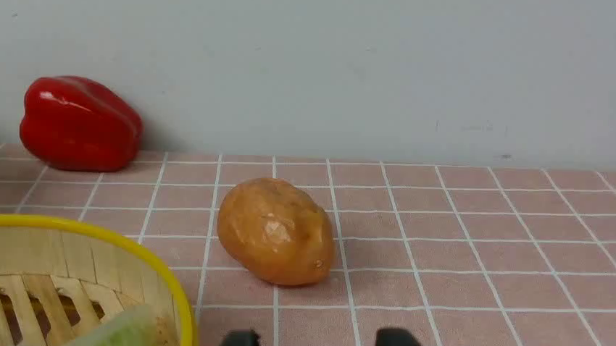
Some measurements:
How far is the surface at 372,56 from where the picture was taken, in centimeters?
It's 55.7 cm away.
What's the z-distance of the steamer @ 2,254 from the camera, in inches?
14.6 in, roughly.
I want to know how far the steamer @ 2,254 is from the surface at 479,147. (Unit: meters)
Looks like 0.404 m.
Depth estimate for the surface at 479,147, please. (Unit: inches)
I'd say 23.5 in.
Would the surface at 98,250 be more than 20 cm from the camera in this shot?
Yep
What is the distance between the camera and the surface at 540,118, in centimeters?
About 58.3 cm from the camera.
